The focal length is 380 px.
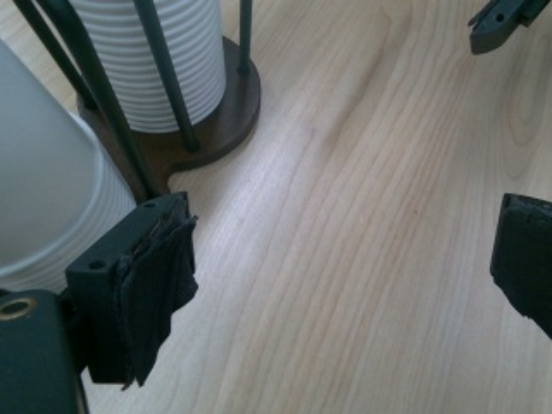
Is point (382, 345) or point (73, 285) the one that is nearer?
point (73, 285)

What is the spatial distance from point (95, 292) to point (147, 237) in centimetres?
1.5

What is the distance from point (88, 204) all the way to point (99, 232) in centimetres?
1.5

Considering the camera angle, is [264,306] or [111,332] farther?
[264,306]

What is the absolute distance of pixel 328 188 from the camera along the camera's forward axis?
22.0cm

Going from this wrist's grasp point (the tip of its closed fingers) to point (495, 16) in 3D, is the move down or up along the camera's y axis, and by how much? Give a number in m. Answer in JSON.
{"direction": "up", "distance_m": 0.082}

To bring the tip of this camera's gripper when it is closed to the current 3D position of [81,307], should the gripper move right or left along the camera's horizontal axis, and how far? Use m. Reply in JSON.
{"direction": "left", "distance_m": 0.052}

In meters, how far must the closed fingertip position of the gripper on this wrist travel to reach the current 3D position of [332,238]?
0.098

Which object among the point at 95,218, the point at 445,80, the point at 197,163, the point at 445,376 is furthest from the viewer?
the point at 445,80

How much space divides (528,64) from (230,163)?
245mm

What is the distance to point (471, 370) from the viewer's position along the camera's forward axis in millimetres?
179

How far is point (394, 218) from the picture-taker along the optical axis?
213 millimetres

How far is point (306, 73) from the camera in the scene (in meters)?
0.258

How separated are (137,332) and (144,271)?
1.1 centimetres

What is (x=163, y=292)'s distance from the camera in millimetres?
81

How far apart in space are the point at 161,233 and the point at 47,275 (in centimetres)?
8.8

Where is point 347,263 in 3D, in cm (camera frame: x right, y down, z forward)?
(3.9, 3.0, 20.0)

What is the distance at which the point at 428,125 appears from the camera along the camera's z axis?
0.800 ft

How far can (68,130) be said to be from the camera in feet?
0.432

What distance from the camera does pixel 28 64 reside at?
9.80 inches

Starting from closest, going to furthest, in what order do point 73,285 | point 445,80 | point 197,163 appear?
point 73,285, point 197,163, point 445,80

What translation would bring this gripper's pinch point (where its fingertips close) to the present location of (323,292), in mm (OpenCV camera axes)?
(6, 42, 83)

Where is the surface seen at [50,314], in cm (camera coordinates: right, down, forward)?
(-3.6, 1.7, 6.3)

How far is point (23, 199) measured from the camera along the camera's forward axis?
117mm

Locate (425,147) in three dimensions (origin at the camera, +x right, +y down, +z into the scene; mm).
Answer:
(97, -39, 236)

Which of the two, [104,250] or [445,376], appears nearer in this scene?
[104,250]

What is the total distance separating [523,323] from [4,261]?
0.234 meters
